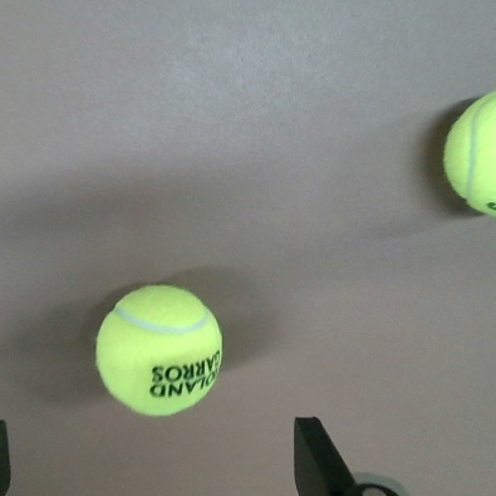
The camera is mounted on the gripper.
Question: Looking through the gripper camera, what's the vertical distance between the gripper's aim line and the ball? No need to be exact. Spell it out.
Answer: four millimetres up

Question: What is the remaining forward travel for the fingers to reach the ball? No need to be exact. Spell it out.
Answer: seventy-five millimetres

